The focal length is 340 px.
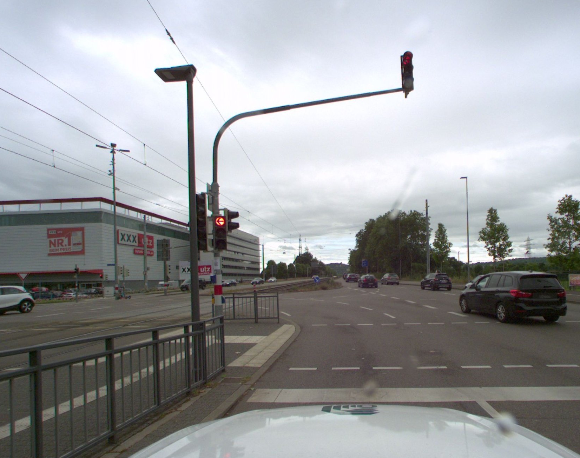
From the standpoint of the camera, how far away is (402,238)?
60734 millimetres

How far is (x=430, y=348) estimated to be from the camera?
6.45 meters

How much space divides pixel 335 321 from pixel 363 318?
114 centimetres

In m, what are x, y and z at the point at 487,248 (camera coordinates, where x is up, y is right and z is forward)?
(-1.81, 20.49, 32.62)

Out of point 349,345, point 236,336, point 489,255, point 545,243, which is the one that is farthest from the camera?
point 489,255

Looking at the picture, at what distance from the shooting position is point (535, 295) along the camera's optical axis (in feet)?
27.6

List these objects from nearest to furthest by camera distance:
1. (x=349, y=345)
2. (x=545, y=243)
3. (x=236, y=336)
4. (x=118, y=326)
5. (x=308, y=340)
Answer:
1. (x=349, y=345)
2. (x=308, y=340)
3. (x=236, y=336)
4. (x=118, y=326)
5. (x=545, y=243)

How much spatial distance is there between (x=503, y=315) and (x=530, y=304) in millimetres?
1133

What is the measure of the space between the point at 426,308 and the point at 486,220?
2462 centimetres

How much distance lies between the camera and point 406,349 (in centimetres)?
660

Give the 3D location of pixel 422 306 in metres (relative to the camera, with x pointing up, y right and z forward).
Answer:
(-3.61, 6.39, 15.29)

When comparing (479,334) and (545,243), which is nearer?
(479,334)

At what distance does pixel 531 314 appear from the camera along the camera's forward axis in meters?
8.30

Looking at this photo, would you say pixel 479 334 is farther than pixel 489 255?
No

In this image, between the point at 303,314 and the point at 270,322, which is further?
the point at 303,314

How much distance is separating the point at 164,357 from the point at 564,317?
10.4m

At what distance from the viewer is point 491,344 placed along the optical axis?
21.3 feet

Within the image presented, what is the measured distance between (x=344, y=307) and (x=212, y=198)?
8981 millimetres

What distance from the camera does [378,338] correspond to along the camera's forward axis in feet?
25.4

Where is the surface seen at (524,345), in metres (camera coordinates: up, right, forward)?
(-2.38, 4.94, 6.27)

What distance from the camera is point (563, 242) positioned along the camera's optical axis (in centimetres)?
2246

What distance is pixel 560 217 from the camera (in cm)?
2220

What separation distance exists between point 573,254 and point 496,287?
17.5 metres
